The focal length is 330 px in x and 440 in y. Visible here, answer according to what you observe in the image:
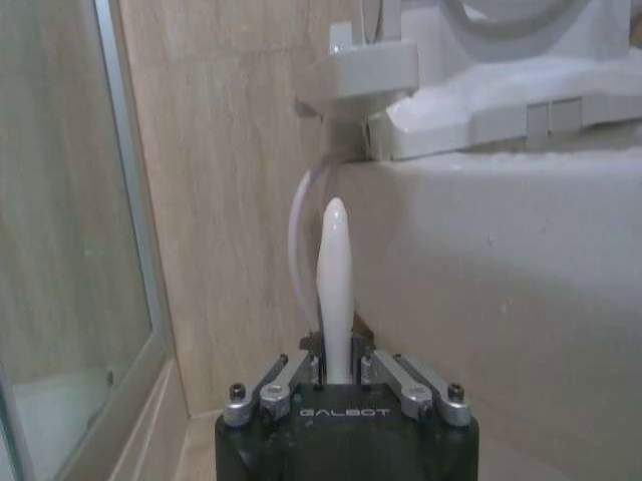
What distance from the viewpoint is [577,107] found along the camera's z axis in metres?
0.403

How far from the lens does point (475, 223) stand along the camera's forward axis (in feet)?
0.809

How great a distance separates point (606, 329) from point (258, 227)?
2.014 feet

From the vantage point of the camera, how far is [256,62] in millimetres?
676

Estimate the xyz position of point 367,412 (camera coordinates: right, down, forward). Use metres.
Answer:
(0.015, 0.043, 0.109)

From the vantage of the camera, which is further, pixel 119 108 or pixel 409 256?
pixel 119 108

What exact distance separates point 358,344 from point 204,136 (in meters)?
0.604

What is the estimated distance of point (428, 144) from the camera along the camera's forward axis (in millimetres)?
355

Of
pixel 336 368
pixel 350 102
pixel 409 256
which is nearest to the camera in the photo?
pixel 336 368

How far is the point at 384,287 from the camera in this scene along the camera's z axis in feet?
1.232

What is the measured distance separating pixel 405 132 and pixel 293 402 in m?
0.293

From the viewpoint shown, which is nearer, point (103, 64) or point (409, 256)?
point (409, 256)

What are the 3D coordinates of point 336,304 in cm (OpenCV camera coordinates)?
(0.6, 2.4, 17.0)

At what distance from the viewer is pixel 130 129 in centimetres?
62.3

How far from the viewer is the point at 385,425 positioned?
0.105 meters

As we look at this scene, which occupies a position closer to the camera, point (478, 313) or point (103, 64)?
point (478, 313)

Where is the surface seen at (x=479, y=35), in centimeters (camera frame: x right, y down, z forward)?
(20.6, -20.6, 42.6)

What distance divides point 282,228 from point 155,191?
0.862 ft

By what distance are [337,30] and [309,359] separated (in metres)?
0.495

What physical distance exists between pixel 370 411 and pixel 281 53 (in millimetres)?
675

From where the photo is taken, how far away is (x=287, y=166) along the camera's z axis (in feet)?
2.323

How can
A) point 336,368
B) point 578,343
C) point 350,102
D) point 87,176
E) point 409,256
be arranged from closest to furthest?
1. point 336,368
2. point 578,343
3. point 350,102
4. point 409,256
5. point 87,176

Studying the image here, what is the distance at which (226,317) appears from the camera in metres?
0.715
